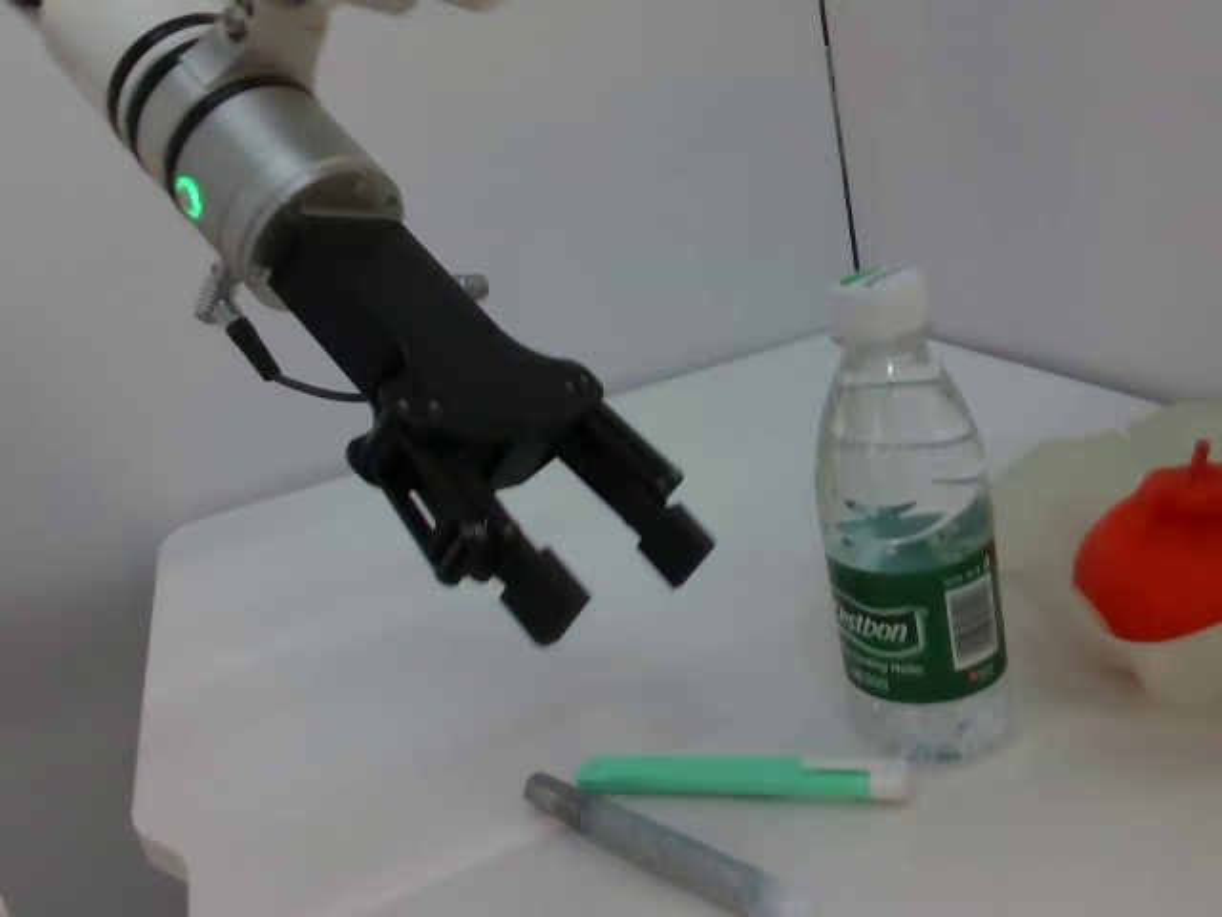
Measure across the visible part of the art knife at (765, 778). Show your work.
Physical span ≈ 12.3 cm
Endpoints: (577, 774), (906, 781)
Span in pixels = √((906 - 577)² + (781 - 774)²) = 329 px
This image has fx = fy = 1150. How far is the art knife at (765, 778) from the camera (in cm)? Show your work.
Depth = focal length · physical span / span in pixels = 1150 · 12.3 / 329 = 43.0 cm
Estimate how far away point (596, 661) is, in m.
0.542
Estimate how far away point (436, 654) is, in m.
0.583
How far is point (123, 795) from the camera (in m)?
0.905
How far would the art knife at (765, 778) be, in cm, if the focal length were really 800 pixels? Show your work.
Depth = focal length · physical span / span in pixels = 800 · 12.3 / 329 = 29.9 cm
